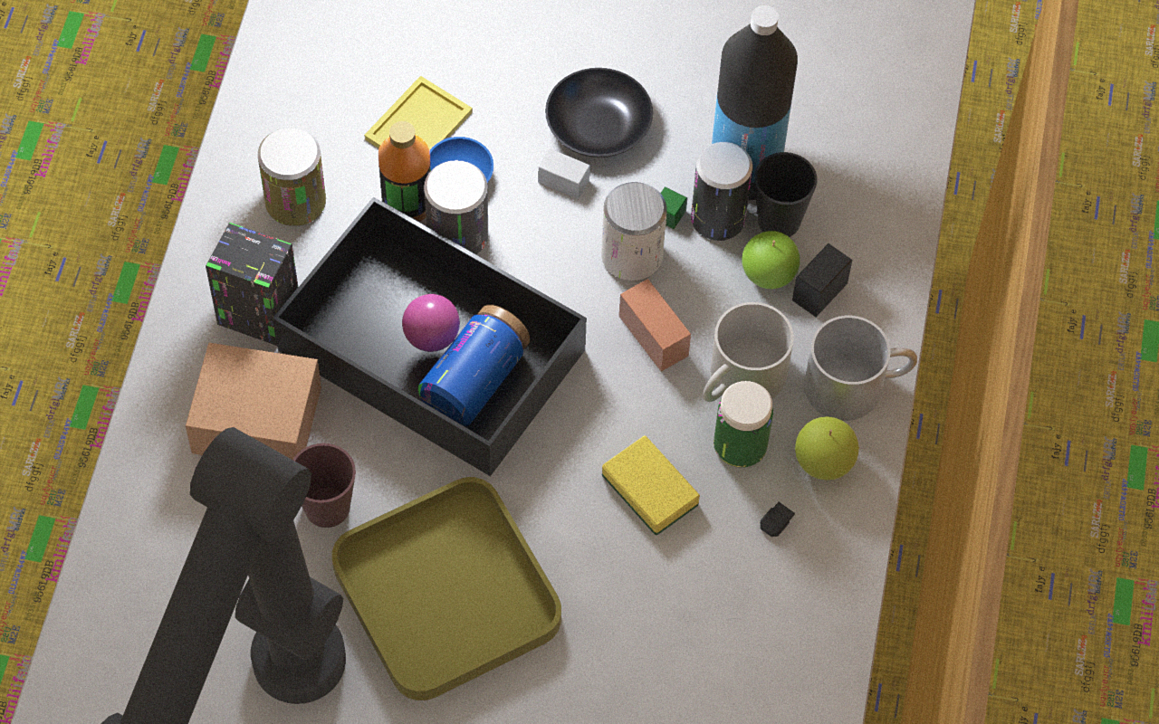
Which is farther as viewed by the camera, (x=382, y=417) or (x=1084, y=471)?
(x=1084, y=471)

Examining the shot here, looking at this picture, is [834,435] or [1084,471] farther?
[1084,471]

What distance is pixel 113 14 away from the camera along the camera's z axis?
4.106m

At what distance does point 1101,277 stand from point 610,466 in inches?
48.24

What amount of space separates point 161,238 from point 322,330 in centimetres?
91.1

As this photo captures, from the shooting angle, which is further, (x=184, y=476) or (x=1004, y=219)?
(x=1004, y=219)

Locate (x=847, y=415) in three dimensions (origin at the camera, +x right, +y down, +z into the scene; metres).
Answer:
(0.309, 0.062, 3.011)

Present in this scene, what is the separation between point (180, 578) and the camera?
7.940 ft

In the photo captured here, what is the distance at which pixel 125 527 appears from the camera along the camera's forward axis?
293.7 centimetres

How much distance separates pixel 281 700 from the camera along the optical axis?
9.284 ft

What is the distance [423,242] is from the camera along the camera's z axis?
3080mm

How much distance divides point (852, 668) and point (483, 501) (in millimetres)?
455

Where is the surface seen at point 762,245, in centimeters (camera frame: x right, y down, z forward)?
(21.6, -13.7, 306.4)

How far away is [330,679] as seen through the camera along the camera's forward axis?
2.817 m

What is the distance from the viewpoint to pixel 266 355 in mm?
2973

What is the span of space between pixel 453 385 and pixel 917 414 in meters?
1.045

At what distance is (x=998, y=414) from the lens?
285.9cm
